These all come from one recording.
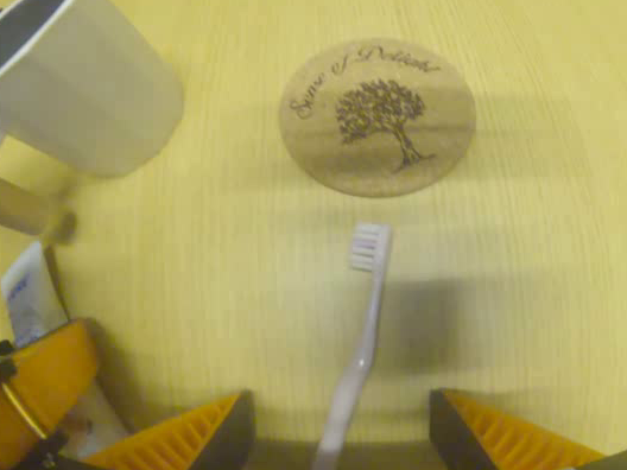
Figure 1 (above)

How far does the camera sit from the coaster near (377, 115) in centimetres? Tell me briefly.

About 16.6 centimetres.

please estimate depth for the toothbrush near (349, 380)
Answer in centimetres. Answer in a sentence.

That's 14.6 centimetres.

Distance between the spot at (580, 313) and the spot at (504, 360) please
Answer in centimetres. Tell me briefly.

roughly 4.2 centimetres

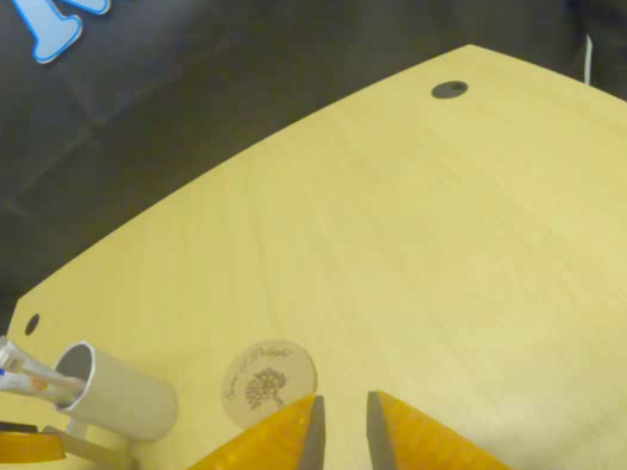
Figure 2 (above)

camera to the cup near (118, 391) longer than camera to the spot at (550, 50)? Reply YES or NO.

NO

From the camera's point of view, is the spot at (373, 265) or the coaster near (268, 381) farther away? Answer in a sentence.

The spot at (373, 265) lies farther out.

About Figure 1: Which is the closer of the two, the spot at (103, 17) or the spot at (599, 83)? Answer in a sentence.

The closer one is the spot at (103, 17).

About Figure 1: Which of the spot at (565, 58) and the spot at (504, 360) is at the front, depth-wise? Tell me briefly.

Closer: the spot at (504, 360)

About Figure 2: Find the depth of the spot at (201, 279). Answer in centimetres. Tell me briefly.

Depth: 44.2 centimetres.

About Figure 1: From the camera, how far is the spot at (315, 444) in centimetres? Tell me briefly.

14.4 centimetres, roughly.

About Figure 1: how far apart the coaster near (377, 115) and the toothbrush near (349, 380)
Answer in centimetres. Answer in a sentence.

I'd say 13.3 centimetres.

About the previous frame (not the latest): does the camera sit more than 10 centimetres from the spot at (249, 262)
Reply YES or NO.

YES

